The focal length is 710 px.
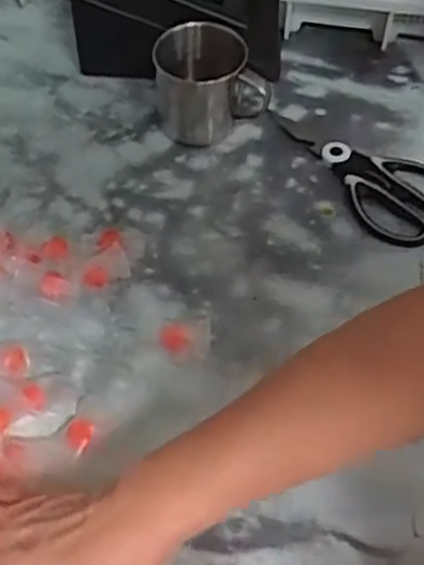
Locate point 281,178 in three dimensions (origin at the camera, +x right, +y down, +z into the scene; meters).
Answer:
(0.062, -0.092, 0.633)

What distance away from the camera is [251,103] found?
27.61 inches

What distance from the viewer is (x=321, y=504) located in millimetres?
462

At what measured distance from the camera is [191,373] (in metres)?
0.512

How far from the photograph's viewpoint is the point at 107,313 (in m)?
0.551

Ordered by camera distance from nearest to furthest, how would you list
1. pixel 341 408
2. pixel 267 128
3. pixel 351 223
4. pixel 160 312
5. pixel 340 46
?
pixel 341 408 → pixel 160 312 → pixel 351 223 → pixel 267 128 → pixel 340 46

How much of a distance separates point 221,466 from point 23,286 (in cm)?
25.1

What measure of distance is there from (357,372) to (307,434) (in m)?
0.041

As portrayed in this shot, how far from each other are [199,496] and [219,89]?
37.8 cm

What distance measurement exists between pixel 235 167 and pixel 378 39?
237 millimetres

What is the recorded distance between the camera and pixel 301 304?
1.831 feet

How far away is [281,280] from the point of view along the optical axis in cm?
57.1

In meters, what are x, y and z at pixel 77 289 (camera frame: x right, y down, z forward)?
(-0.105, 0.005, 0.553)

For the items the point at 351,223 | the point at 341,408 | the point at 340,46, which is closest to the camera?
the point at 341,408

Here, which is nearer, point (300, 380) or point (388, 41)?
point (300, 380)

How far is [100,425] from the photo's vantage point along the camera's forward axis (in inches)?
19.27

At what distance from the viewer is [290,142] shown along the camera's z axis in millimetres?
658

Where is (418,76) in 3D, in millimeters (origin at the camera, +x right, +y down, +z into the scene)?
(204, -205, 713)

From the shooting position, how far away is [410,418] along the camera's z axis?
37.0cm

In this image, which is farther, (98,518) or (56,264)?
(56,264)

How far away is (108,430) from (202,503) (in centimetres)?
13.0

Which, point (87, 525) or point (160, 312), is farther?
point (160, 312)

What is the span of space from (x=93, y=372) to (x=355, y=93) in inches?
15.00
